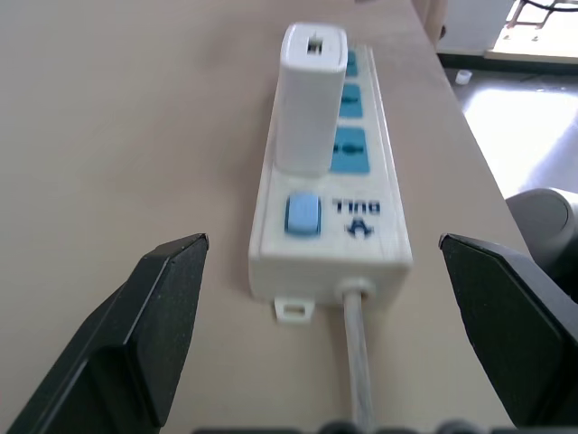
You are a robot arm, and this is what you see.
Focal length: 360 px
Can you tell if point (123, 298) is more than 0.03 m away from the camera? yes
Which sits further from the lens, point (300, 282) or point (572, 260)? point (572, 260)
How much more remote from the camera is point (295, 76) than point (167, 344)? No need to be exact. approximately 0.05 m
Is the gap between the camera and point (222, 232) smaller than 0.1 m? no
